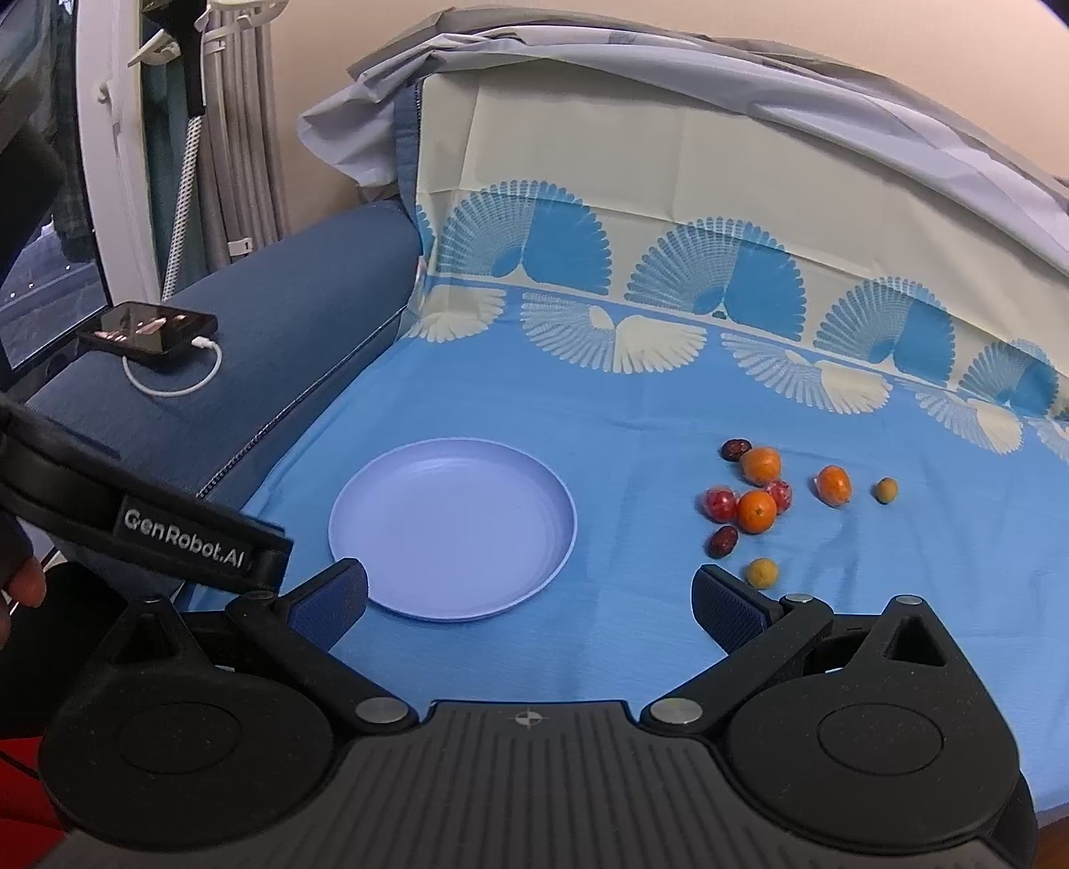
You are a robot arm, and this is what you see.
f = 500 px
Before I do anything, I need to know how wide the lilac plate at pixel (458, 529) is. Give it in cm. 19.7
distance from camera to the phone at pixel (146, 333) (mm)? 335
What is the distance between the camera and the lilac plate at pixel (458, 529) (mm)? 404
